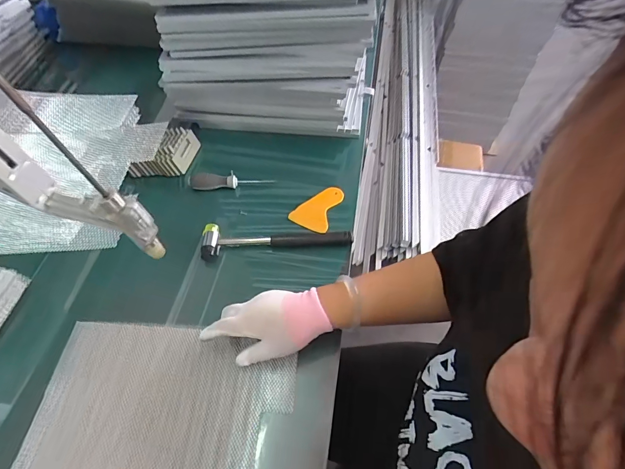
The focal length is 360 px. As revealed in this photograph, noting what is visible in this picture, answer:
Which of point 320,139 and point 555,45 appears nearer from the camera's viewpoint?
point 320,139

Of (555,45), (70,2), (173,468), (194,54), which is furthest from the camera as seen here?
(555,45)

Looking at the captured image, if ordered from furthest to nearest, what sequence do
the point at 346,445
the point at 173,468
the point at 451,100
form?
the point at 451,100, the point at 346,445, the point at 173,468

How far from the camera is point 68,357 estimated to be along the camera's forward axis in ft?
1.604

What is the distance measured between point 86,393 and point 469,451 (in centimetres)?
46.6

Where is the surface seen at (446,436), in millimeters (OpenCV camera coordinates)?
(117, 176, 316)

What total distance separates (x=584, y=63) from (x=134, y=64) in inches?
57.87

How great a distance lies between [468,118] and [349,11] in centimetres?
122.9

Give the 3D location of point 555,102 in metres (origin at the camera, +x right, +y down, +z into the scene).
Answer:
(0.947, -0.517, 1.461)

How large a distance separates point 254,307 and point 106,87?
1003 mm

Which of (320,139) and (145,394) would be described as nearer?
(145,394)

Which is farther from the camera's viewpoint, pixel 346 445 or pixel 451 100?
pixel 451 100

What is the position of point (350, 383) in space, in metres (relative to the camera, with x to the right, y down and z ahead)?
(0.076, 0.303, 0.732)

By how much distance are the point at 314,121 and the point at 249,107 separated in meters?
0.126

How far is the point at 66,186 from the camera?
23.28 inches

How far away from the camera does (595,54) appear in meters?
1.306

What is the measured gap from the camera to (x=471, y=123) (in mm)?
1602

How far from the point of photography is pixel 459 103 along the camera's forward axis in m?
1.551

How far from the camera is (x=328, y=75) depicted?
0.615 m

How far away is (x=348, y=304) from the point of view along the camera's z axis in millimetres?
470

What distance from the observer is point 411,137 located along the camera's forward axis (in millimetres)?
932

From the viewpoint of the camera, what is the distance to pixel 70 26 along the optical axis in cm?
93.1

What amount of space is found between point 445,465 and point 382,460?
0.458 m
